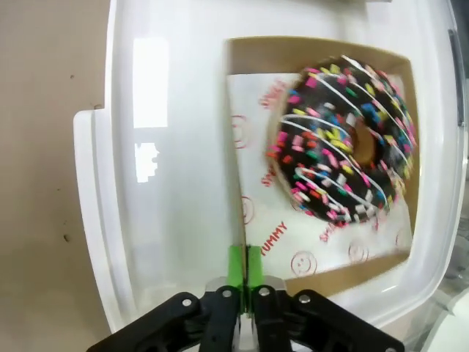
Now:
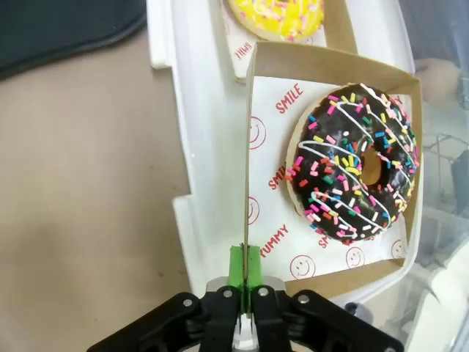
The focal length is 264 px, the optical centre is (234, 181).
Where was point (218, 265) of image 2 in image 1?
[148, 240]
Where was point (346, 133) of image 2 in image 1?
moved
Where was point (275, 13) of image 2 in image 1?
out of view
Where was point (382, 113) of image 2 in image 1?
moved
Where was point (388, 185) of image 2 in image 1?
moved
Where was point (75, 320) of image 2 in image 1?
out of view
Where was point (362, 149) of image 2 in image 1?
moved
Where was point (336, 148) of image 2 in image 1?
moved
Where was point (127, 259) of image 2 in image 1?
[30, 210]
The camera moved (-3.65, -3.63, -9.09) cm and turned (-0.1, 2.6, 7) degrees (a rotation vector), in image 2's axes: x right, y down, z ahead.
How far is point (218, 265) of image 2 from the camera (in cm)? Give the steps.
In image 1: (148, 240)
Lens distortion: too large to triangulate
Depth by eye ≈ 23.1 cm
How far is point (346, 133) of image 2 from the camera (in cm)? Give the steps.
In image 1: it moved, so can't triangulate
Depth by eye ≈ 11.9 cm
